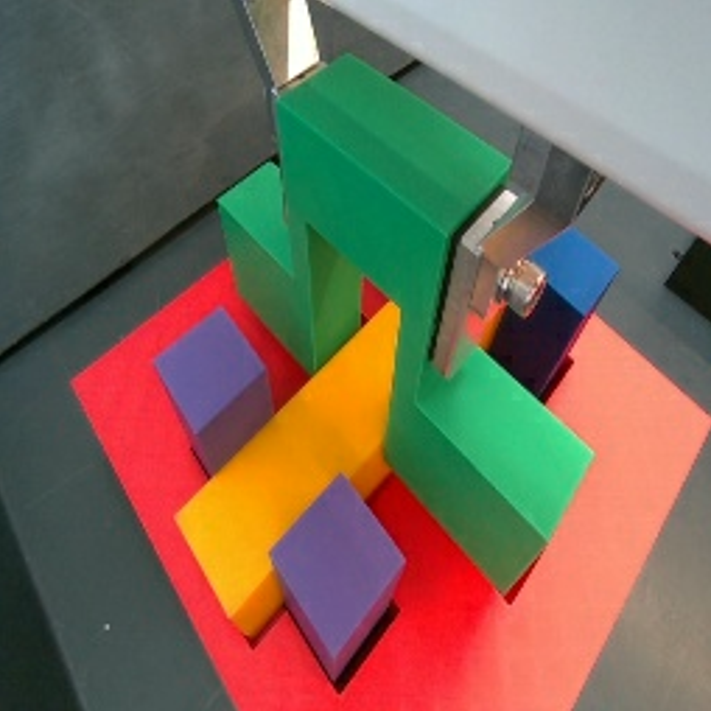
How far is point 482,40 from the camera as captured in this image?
0.07 metres

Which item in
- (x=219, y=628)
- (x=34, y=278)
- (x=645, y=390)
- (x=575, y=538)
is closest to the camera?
(x=219, y=628)

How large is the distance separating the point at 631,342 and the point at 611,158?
0.29 metres

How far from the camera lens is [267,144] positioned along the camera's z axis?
364 millimetres

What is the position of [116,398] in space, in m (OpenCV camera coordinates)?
(-0.118, 0.016, 0.212)

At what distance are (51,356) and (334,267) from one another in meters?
0.23

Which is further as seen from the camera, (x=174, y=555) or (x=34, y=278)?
(x=34, y=278)

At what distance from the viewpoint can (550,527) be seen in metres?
0.13

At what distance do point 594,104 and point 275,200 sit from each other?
157 mm

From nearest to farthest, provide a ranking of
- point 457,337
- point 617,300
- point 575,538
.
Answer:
point 457,337
point 575,538
point 617,300

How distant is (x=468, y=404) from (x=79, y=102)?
0.30 metres

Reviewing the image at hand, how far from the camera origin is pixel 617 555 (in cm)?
18.9

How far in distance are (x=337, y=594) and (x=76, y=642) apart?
17.0 cm

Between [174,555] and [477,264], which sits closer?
[477,264]

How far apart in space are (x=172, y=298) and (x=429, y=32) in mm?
276

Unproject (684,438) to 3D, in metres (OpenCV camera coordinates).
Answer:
(0.160, 0.030, 0.215)

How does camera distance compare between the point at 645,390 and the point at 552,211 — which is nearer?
the point at 552,211

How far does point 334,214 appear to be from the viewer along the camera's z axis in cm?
13.6

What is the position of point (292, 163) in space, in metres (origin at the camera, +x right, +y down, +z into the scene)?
(-0.020, -0.046, 0.140)

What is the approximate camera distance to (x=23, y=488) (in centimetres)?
24.7

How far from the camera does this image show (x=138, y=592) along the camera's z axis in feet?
0.74

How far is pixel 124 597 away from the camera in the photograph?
0.736 ft

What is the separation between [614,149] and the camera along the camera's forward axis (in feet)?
0.20
